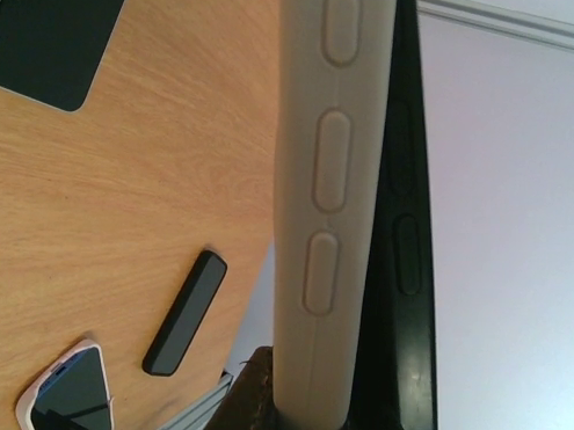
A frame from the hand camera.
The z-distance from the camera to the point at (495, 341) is seventy centimetres.
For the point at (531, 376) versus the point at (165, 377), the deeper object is the point at (531, 376).
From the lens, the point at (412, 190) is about six centimetres away.
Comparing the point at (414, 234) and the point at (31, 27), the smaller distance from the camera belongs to the point at (414, 234).
